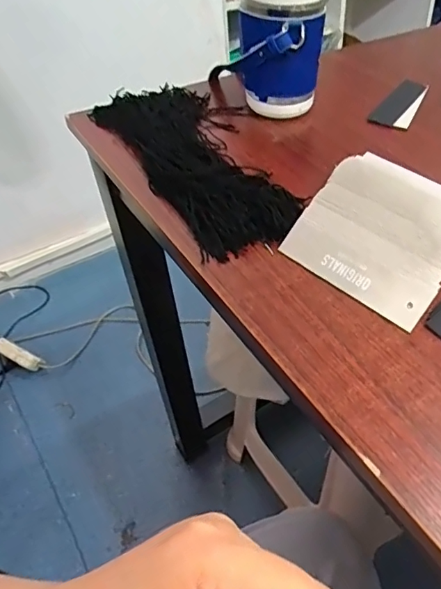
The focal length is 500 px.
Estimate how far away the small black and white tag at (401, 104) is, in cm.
60.4
